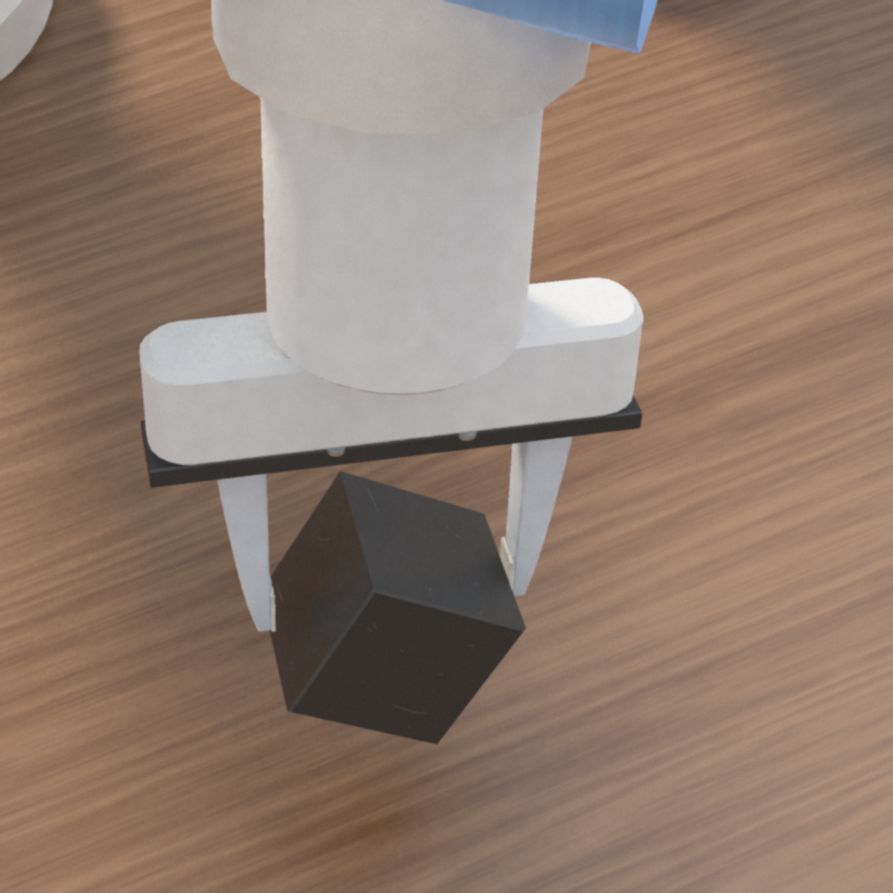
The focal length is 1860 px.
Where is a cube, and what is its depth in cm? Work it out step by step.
Pixel: (390, 611)
Edges: (361, 727), (429, 497)
Span in the image = √((429 - 361)² + (727 - 497)²) = 240 px
True span ≈ 6.7 cm
Distance = focal length · true span / span in the image = 1860 · 6.7 / 240 = 51.9 cm
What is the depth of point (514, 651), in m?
0.631
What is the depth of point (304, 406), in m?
0.455
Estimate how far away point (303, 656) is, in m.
0.508
